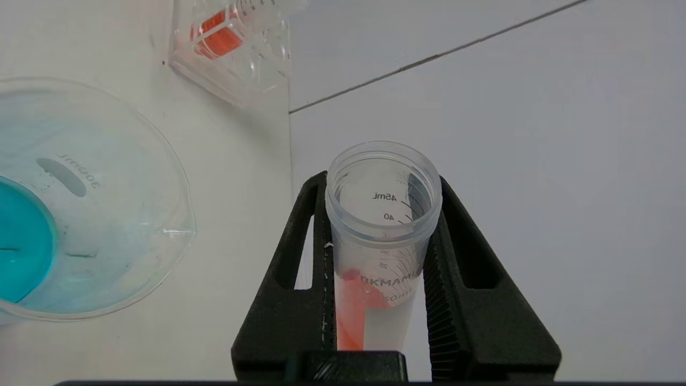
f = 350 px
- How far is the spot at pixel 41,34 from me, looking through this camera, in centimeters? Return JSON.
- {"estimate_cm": 20.9}
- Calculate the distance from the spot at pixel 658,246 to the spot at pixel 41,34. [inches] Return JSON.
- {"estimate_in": 17.1}
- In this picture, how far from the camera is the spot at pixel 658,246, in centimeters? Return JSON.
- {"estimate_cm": 25.1}
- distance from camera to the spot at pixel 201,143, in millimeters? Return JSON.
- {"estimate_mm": 306}
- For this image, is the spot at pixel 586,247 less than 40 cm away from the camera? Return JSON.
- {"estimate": true}
